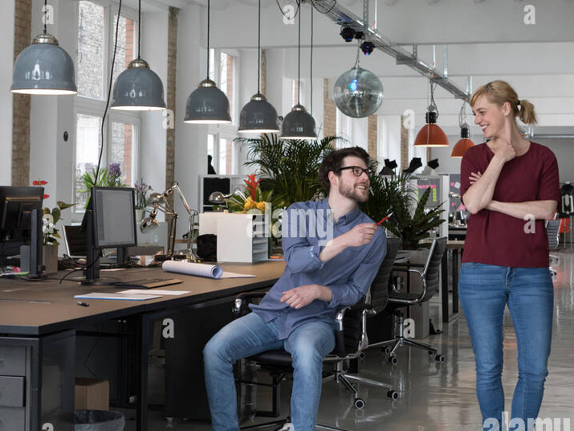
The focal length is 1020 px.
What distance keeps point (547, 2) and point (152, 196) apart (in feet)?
21.6

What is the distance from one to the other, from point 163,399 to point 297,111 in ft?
15.3

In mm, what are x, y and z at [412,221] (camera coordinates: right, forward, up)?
(1127, 9215, -55)

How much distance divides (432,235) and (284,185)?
2.46 m

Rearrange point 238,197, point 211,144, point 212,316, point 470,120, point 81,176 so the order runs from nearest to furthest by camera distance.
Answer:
point 212,316
point 238,197
point 81,176
point 211,144
point 470,120

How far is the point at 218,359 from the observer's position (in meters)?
4.42

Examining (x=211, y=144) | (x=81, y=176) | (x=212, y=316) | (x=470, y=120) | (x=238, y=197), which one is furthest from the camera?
(x=470, y=120)

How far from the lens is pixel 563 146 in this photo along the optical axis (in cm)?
2939

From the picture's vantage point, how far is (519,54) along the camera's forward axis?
15279 millimetres

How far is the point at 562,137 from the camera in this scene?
2839cm

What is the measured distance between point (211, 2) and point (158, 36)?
0.82 m

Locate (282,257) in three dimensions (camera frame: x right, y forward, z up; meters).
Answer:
(-0.03, 7.22, -0.30)

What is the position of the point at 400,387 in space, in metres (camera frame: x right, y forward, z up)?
(0.74, 6.63, -1.12)

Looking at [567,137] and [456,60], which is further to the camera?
[567,137]

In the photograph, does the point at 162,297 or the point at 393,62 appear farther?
the point at 393,62

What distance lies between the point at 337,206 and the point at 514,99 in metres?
0.92

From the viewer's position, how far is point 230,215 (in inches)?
257

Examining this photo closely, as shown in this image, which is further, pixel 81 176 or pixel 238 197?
pixel 81 176

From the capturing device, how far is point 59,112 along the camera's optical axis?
413 inches

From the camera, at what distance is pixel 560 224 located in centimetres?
2836

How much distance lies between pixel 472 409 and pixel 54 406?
3.05 m

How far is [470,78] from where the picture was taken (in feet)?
62.4

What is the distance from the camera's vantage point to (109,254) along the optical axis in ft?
23.2
